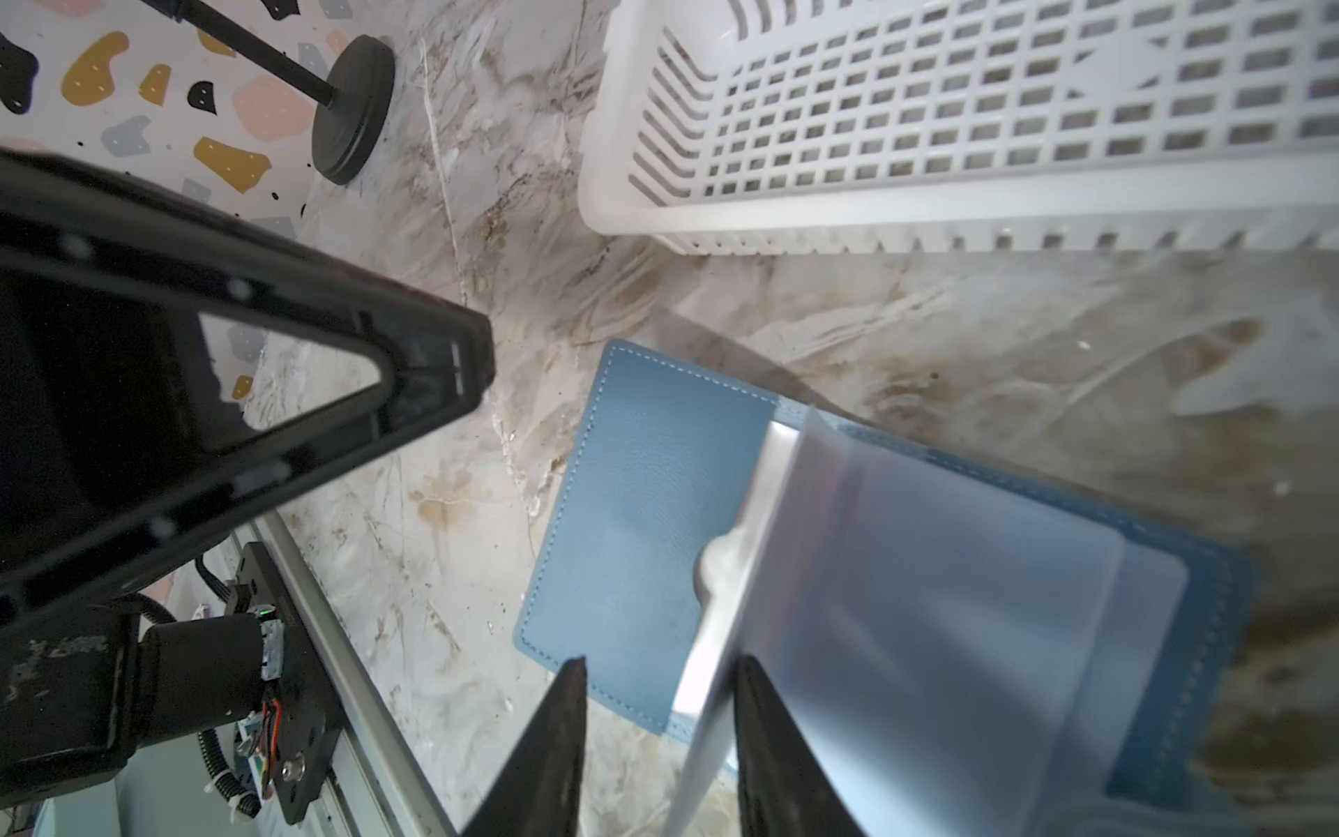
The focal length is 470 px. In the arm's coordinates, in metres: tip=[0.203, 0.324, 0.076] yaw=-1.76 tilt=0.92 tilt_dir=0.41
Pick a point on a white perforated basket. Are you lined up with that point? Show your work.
White perforated basket: pixel (792, 126)
Where the gripper would land if lowered straight down: (771, 636)
Error right in the image ≈ 0.020 m
Error up in the image ≈ 0.154 m
Image right, in the arm's axes = (cos(yaw), sin(yaw)) = (cos(-1.76), sin(-1.76)) = (-0.188, -0.982)
Image up, in the arm's axes = (-sin(yaw), cos(yaw)) = (0.982, -0.188)
Move = error right · image right + error up · image up = 0.020 · (-0.188, -0.982) + 0.154 · (0.982, -0.188) = (0.147, -0.049) m
New position = tip + move = (0.203, 0.324) + (0.147, -0.049) = (0.350, 0.275) m
Length of the move = √(0.147² + (-0.049)²) = 0.155 m
Lined up (within 0.02 m)? 0.155 ≥ 0.02, so no
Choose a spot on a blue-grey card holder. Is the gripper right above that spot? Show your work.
Blue-grey card holder: pixel (671, 428)
Where the gripper would land if lowered straight down: (771, 636)
Error right in the image ≈ -0.021 m
Error up in the image ≈ 0.059 m
Image right, in the arm's axes = (cos(yaw), sin(yaw)) = (cos(-1.76), sin(-1.76)) = (-0.188, -0.982)
Image up, in the arm's axes = (-sin(yaw), cos(yaw)) = (0.982, -0.188)
Move = error right · image right + error up · image up = -0.021 · (-0.188, -0.982) + 0.059 · (0.982, -0.188) = (0.062, 0.010) m
New position = tip + move = (0.203, 0.324) + (0.062, 0.010) = (0.265, 0.334) m
Length of the move = √(0.062² + 0.010²) = 0.063 m
Lined up (within 0.02 m)? 0.063 ≥ 0.02, so no
